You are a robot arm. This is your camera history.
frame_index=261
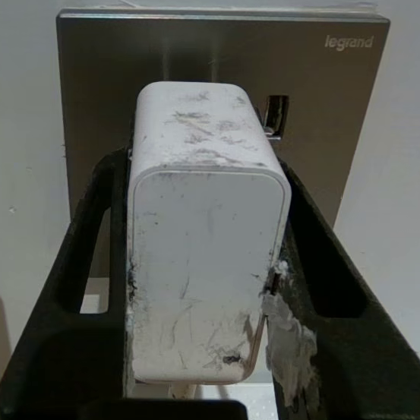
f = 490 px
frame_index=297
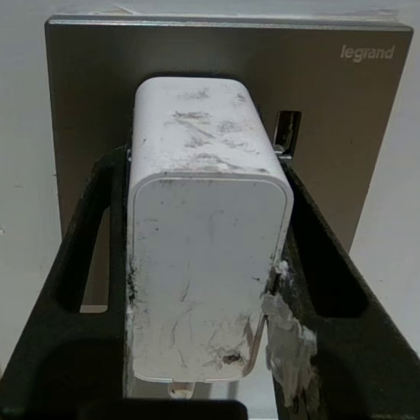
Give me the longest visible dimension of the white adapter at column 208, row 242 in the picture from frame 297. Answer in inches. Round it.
3

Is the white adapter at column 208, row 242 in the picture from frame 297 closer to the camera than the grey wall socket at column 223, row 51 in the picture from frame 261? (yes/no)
yes

